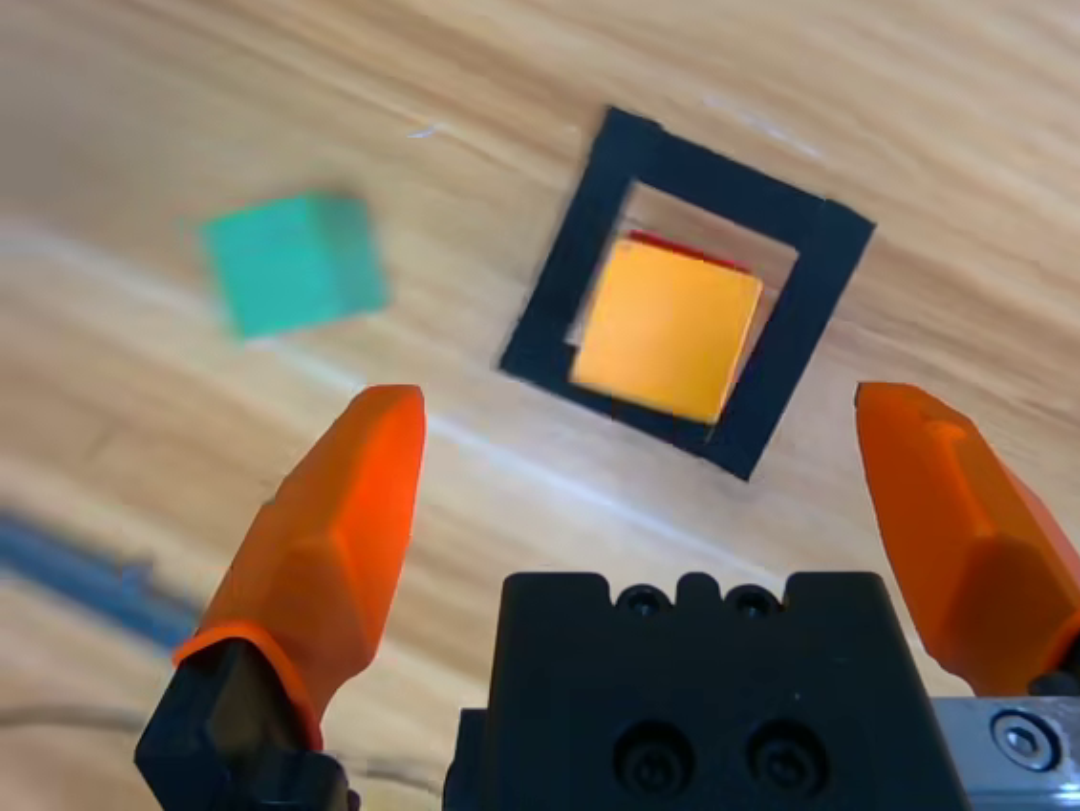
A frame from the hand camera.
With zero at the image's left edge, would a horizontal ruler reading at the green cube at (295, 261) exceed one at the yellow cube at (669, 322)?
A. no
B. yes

A. no

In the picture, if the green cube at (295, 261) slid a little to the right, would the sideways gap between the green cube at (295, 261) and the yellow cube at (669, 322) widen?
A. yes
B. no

B. no

